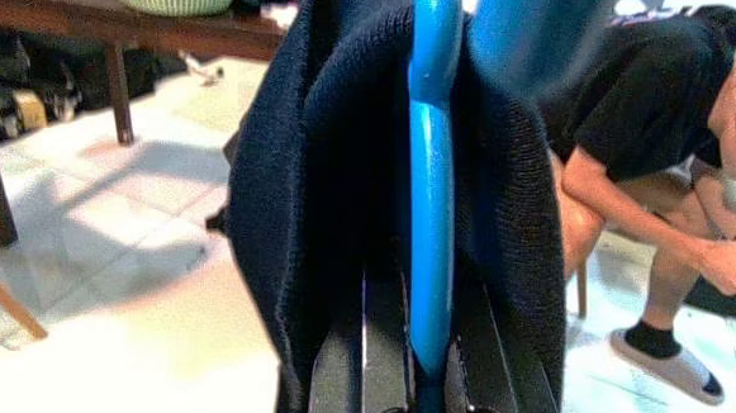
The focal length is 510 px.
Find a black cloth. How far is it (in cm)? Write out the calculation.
Position in the image: (637, 112)
Edges: (628, 24), (649, 172)
Span in the image = √((649 − 628)² + (172 − 24)²) = 149 px
Actual span ≈ 25.4 cm
Depth = focal length × actual span / span in the image = 510 × 25.4 / 149 = 86.9 cm
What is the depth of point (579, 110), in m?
0.888
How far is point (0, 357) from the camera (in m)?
1.019
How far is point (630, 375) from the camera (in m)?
1.122
